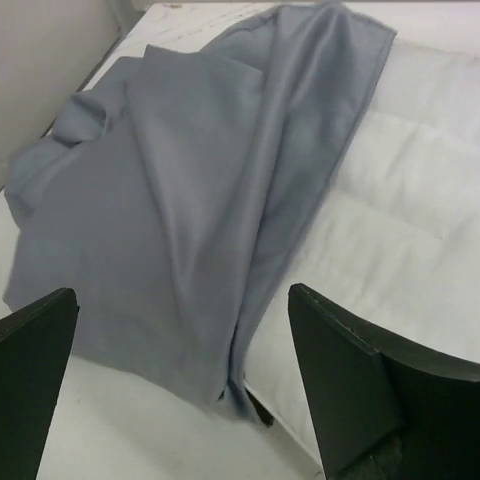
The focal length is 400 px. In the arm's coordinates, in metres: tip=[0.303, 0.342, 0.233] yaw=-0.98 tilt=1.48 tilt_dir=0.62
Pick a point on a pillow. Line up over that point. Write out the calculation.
Pillow: pixel (433, 199)
Where the gripper would land: (265, 384)
Gap right in the image: about 0.132 m
Gap up in the image: about 0.107 m
Image right, in the arm's axes = (cos(yaw), sin(yaw)) = (cos(-0.98), sin(-0.98)) = (0.557, -0.830)
Image up, in the arm's axes = (-sin(yaw), cos(yaw)) = (0.830, 0.557)
Move = gap right * image right + gap up * image up = 0.132 * (0.557, -0.830) + 0.107 * (0.830, 0.557) = (0.162, -0.050) m
Goal = tip + move = (0.303, 0.342) + (0.162, -0.050) = (0.465, 0.292) m
Distance to move = sqrt(0.162^2 + (-0.050)^2) = 0.170 m
Lined up already (within 0.02 m)? 0.170 >= 0.02, so no
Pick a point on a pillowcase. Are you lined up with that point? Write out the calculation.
Pillowcase: pixel (205, 190)
Where the gripper would land: (265, 384)
Gap right in the image: about -0.023 m
Gap up in the image: about 0.140 m
Image right, in the arm's axes = (cos(yaw), sin(yaw)) = (cos(-0.98), sin(-0.98)) = (0.557, -0.830)
Image up, in the arm's axes = (-sin(yaw), cos(yaw)) = (0.830, 0.557)
Move = gap right * image right + gap up * image up = -0.023 * (0.557, -0.830) + 0.140 * (0.830, 0.557) = (0.103, 0.097) m
Goal = tip + move = (0.303, 0.342) + (0.103, 0.097) = (0.406, 0.439) m
Distance to move = sqrt(0.103^2 + 0.097^2) = 0.141 m
Lined up (within 0.02 m)? 0.141 >= 0.02, so no
